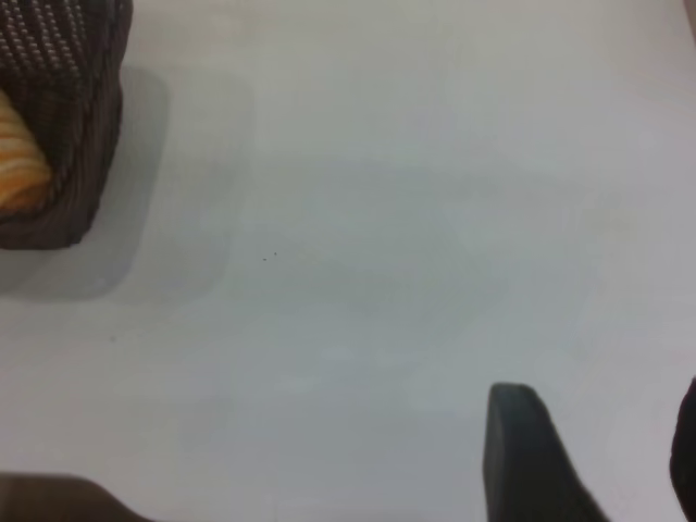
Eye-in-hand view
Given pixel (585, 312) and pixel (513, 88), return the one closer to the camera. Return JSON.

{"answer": "pixel (585, 312)"}

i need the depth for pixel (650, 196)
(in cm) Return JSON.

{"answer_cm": 49.1}

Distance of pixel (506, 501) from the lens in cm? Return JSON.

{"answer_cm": 8.7}

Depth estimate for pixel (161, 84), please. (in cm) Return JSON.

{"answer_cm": 52.3}

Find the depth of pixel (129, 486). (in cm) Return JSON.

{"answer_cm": 39.2}

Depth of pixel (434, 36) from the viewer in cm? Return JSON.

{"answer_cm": 55.2}

